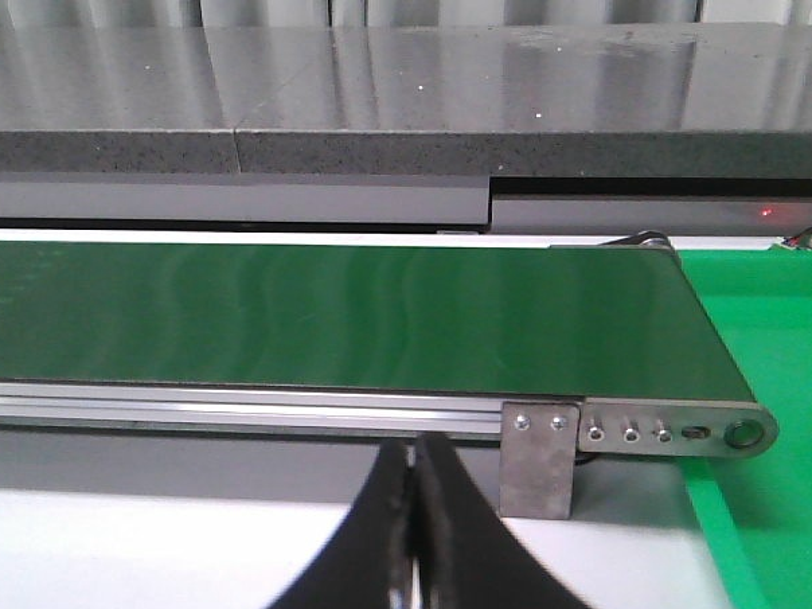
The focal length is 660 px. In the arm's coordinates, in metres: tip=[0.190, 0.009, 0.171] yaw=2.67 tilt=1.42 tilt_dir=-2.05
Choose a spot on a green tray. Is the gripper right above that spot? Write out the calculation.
Green tray: at (769, 510)
Where the gripper would land: below the image
Offset right in the image ≈ 0.167 m
Offset up in the image ≈ 0.146 m
Image right, in the arm's axes = (cos(yaw), sin(yaw)) = (cos(2.67), sin(2.67)) = (-0.891, 0.454)
Image up, in the arm's axes = (-sin(yaw), cos(yaw)) = (-0.454, -0.891)
Move = offset right * image right + offset up * image up = 0.167 * (-0.891, 0.454) + 0.146 * (-0.454, -0.891) = (-0.215, -0.054) m
New position = tip + move = (0.190, 0.009) + (-0.215, -0.054) = (-0.025, -0.045) m
Length of the move = sqrt((-0.215)^2 + (-0.054)^2) = 0.222 m
Lined up (within 0.02 m)? 0.222 >= 0.02, so no
